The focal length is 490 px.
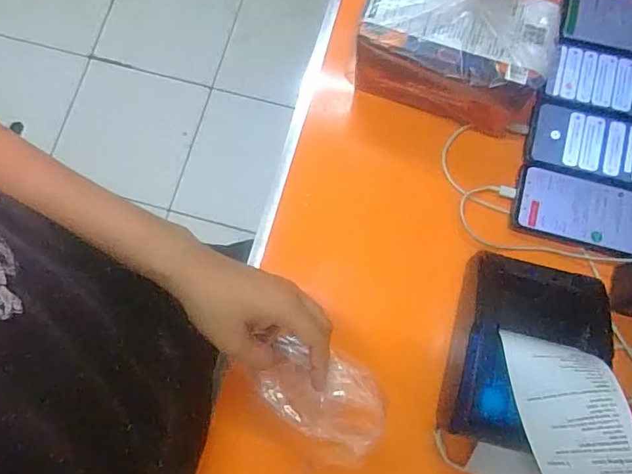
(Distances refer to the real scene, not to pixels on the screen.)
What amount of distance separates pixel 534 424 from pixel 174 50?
1.652m

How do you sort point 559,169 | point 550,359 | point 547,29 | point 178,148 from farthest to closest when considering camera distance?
point 178,148 > point 559,169 > point 547,29 > point 550,359

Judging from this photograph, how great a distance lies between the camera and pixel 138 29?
1.672 m

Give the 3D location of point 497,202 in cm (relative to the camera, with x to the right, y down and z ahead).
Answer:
(19.6, -3.7, 51.6)

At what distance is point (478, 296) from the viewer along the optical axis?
1.498 feet

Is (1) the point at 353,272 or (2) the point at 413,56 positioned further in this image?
(1) the point at 353,272

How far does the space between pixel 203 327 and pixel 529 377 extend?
263 mm

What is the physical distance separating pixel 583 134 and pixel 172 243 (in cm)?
43.2

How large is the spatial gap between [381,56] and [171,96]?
119.5 cm

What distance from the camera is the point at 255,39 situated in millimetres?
1575

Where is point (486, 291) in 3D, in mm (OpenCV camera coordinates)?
(162, 52, 454)

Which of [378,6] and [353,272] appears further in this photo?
[353,272]

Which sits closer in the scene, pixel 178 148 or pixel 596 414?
pixel 596 414

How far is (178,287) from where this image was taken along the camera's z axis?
38.7 centimetres

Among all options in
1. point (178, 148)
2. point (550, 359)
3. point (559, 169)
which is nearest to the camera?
point (550, 359)

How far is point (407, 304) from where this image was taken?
530 mm

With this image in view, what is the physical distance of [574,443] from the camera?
1.161ft

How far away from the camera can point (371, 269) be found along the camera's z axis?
1.809 feet

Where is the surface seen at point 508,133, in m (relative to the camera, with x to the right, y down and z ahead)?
(0.212, -0.114, 0.526)

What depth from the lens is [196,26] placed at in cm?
161.8

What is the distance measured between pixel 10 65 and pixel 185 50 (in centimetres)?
51.9

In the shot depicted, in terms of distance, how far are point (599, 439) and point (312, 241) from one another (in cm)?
33.6

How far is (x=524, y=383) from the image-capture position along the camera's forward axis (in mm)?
382
